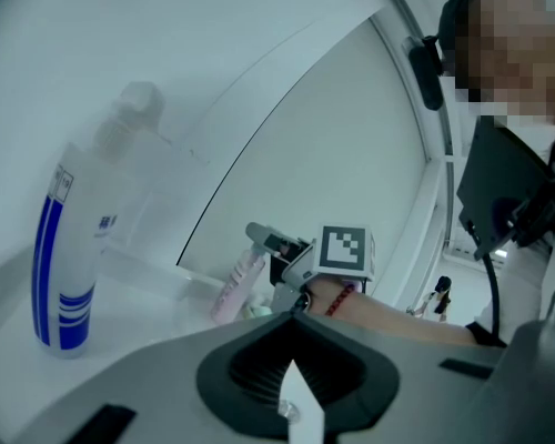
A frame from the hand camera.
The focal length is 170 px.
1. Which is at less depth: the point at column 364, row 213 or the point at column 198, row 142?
The point at column 198, row 142.
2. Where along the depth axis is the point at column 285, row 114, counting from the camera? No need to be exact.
53 cm.
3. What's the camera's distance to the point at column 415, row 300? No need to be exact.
208 cm.
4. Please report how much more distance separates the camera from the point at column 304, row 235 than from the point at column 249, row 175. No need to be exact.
17 cm.
